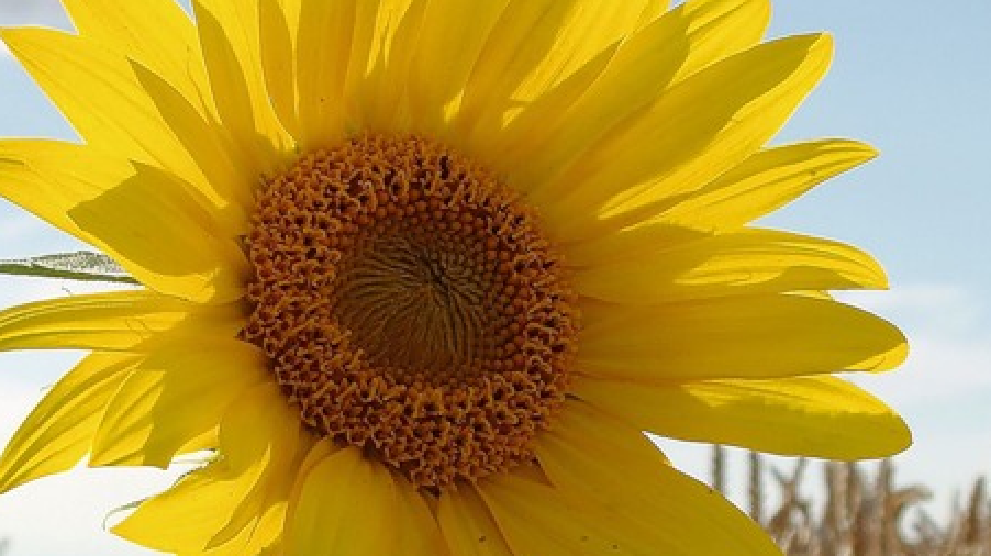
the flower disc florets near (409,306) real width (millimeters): 58
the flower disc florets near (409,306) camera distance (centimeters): 59.5
